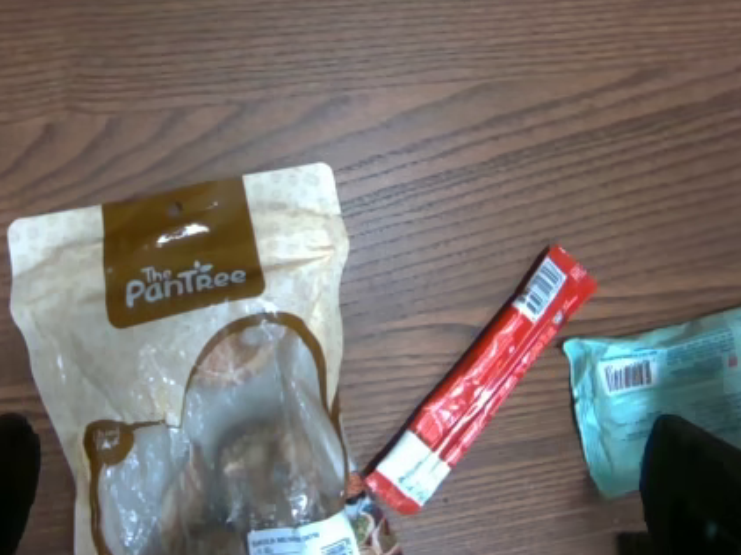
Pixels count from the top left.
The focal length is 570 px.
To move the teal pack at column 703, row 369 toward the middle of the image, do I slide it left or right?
Left.

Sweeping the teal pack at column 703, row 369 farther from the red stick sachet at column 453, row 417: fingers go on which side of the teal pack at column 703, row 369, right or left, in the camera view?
Left.

